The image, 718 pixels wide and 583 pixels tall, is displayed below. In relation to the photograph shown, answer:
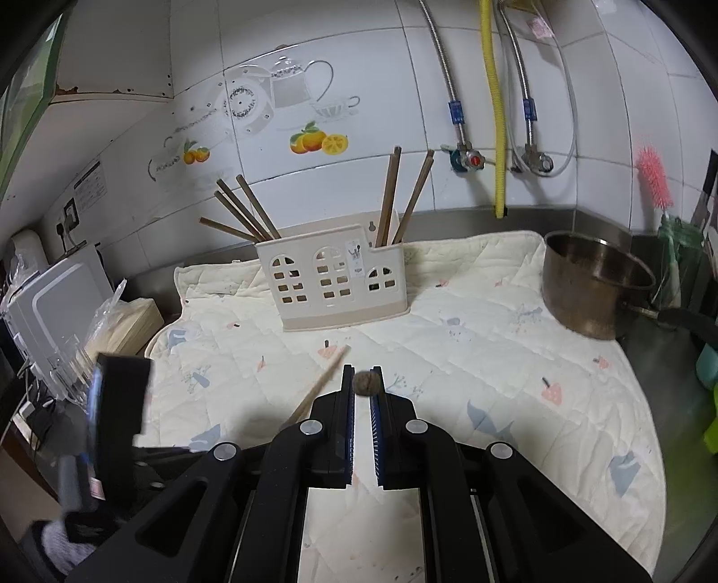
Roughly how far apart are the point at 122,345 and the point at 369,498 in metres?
0.537

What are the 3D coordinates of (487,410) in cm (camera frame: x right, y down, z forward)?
(12.3, 10.0, 22.8)

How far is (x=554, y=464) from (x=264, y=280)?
0.506m

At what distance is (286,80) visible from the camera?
1.143 ft

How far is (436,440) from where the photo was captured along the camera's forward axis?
0.235 ft

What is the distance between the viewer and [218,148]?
410mm

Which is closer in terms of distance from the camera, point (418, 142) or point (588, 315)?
point (588, 315)

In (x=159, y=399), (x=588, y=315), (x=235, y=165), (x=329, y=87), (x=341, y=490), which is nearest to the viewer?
(x=341, y=490)

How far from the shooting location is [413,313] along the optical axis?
15.60 inches

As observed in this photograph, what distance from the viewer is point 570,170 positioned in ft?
1.268

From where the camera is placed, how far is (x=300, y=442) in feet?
0.233

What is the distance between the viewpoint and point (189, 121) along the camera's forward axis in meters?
0.374

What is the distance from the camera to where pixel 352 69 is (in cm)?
33.8

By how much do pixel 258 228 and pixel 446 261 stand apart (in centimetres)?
31.1

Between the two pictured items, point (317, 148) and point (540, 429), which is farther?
point (317, 148)

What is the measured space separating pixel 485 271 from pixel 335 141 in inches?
13.49

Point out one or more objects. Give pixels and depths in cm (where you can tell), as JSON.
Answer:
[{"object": "steel worktop", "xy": [646, 358]}, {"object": "round metal pot", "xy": [592, 287], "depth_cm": 23.5}]

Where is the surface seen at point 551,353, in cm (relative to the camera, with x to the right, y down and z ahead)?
(23.0, 5.7, 26.7)
